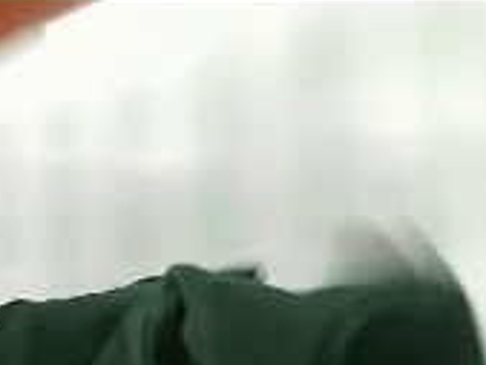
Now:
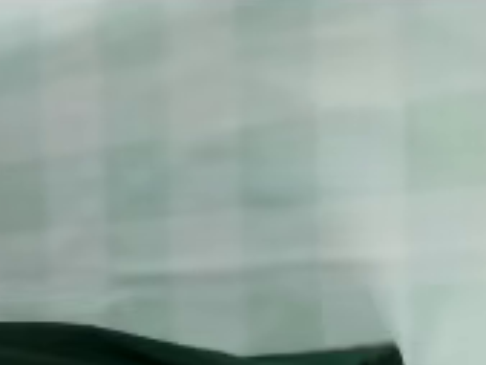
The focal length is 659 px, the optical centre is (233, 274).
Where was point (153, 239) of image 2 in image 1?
[331, 230]
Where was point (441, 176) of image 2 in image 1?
out of view
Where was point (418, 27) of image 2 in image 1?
out of view
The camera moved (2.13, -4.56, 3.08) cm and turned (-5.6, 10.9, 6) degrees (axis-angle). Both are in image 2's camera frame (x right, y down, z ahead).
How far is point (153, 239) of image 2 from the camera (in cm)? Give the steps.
Match in image 1: (331, 230)
Lens distortion: small
Corrected for the turn = (331, 230) rotated by (5.6, -10.9, -6) degrees = (197, 162)
Shift in y = 162 - 239 = -77 px
Pixels from centre = 162 - 274 = -112 px
Depth = (focal length × move down - pixels from centre × move ahead) / shift = (659 × (-4.56) - (-112) × 3.08) / (-77) = (-3005.04 - (-344.96)) / (-77) = -2660.08 / (-77) = 34.5 cm
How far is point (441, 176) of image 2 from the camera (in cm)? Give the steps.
Match in image 1: out of view, so can't triangulate
Estimated depth ≈ 29.1 cm
